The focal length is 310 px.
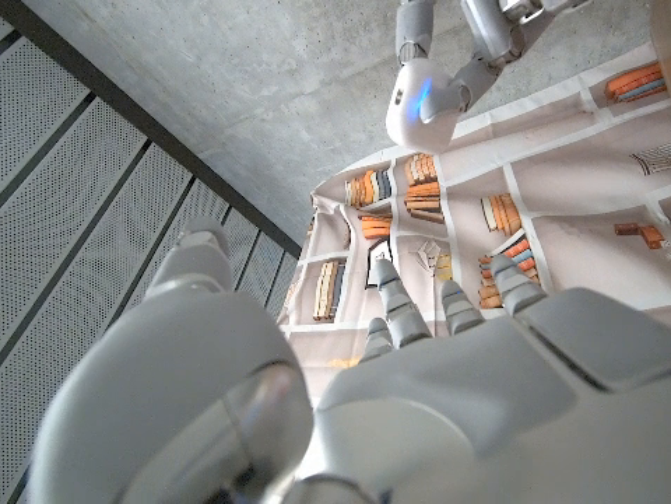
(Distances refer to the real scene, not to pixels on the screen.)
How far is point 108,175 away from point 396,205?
100.0 centimetres

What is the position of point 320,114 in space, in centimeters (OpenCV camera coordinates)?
(-4.2, -42.1, 105.9)

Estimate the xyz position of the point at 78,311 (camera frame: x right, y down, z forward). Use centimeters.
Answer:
(-79.9, 17.4, 107.4)

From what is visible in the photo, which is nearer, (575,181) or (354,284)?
(575,181)

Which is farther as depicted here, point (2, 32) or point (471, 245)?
point (2, 32)

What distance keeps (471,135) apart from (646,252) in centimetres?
47.6

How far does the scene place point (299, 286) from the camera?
2.860 feet

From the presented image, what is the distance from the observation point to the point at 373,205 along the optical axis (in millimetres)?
887

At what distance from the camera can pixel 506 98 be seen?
2.728ft

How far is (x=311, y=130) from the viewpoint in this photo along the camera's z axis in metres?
1.13

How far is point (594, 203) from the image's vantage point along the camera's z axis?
0.54m

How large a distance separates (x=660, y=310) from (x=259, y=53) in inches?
41.65

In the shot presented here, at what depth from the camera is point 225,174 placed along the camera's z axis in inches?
58.85

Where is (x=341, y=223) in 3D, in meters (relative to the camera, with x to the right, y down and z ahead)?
(0.024, -0.078, 0.930)

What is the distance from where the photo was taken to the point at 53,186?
3.452 ft

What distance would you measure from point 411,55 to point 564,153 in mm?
613

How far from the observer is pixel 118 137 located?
47.08 inches

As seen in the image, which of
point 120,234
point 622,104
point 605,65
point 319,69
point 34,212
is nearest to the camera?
point 622,104

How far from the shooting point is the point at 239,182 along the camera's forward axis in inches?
59.78

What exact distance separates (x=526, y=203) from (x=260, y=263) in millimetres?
1325

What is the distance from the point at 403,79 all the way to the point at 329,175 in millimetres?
1152

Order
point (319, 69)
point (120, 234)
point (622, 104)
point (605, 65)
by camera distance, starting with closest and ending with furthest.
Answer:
point (622, 104)
point (605, 65)
point (319, 69)
point (120, 234)

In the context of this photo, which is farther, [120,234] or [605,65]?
[120,234]
